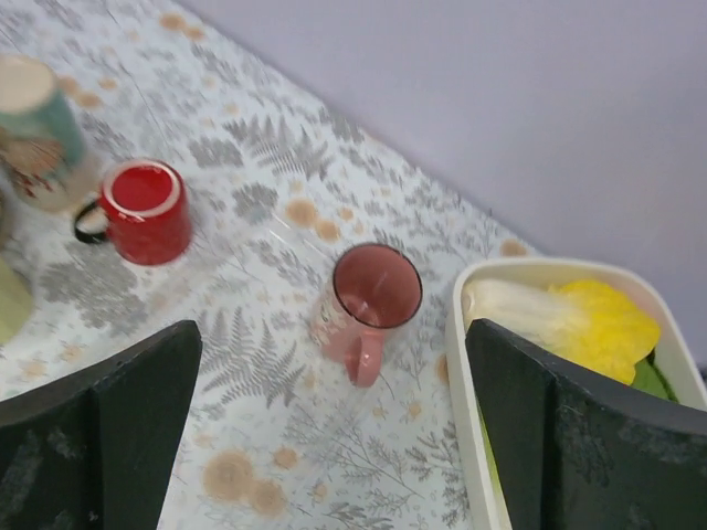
### quick q: the spot at x=444, y=95 under 100 cm from the cam? Answer in JSON.
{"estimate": true}

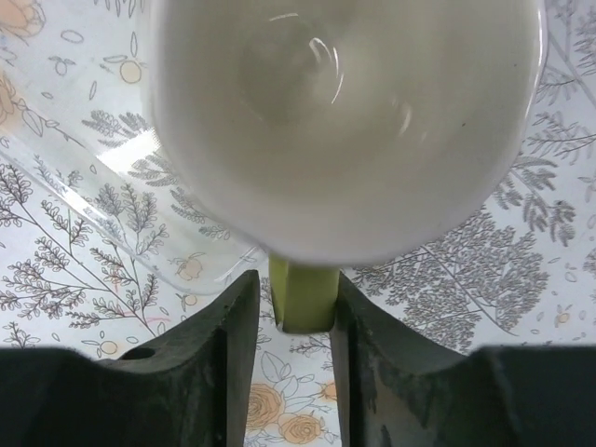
### quick q: the spot at x=76, y=264 under 10 cm from the cam? Answer in JSON.
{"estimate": false}

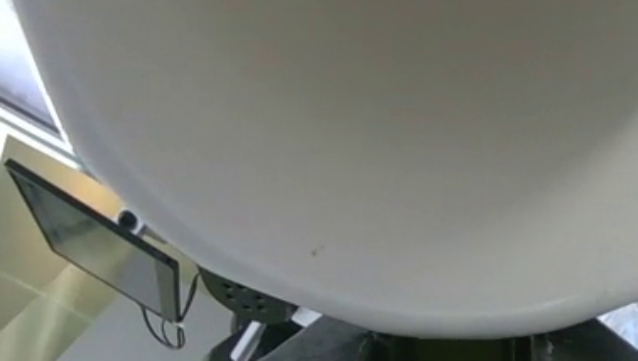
### quick q: the spot at x=34, y=338 under 560 cm from the cam? Answer in JSON.
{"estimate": true}

